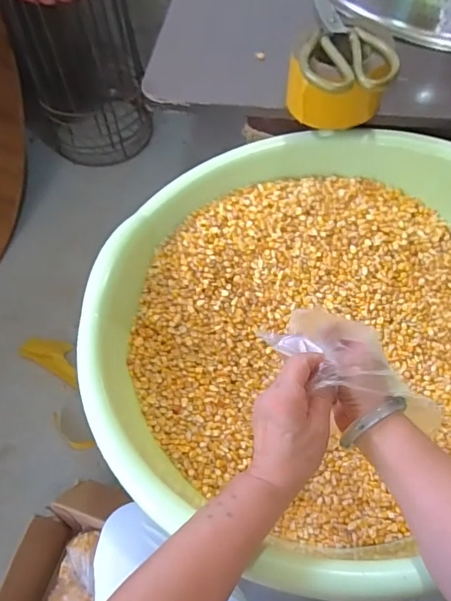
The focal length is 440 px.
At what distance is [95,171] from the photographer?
168.2cm

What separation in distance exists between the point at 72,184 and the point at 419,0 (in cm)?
115.4

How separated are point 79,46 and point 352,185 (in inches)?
43.77

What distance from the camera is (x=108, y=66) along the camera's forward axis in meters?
1.68

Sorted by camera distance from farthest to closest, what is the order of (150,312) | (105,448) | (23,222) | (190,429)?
(23,222), (150,312), (190,429), (105,448)

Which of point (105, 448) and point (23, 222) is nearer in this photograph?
point (105, 448)

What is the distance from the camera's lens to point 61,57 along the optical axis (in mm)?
1420

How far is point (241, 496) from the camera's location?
321 mm

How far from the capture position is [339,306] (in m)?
0.63

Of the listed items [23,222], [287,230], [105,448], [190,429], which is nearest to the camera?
[105,448]

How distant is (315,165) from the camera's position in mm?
678

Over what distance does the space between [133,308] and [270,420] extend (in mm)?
285

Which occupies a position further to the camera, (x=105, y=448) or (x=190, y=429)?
(x=190, y=429)

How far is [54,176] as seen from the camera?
1642mm

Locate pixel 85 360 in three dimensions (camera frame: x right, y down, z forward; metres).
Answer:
(-0.152, 0.074, 0.482)

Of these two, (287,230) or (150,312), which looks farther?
(287,230)

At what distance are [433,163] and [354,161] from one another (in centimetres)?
10.2

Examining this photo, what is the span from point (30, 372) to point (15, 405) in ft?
0.31

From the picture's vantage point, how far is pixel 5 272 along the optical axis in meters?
1.35

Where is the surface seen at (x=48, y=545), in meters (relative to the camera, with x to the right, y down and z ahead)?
(-0.356, 0.495, 0.789)

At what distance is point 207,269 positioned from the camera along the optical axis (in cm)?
61.1

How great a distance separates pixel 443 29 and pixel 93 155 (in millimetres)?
1134

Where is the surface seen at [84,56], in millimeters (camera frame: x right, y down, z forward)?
(-400, -643, 1499)
